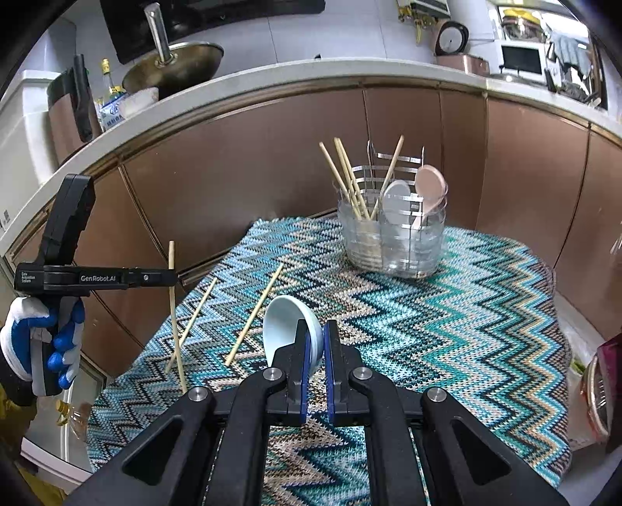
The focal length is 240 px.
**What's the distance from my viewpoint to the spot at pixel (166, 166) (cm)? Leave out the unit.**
38.8

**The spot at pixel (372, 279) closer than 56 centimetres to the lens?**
Yes

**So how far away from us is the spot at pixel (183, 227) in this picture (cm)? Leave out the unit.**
47.6

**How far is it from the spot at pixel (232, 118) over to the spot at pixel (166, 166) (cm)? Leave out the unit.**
16.4

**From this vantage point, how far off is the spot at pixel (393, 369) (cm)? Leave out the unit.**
22.9

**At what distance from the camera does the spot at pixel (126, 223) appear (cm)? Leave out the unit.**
40.2

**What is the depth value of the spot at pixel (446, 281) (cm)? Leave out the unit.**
30.5

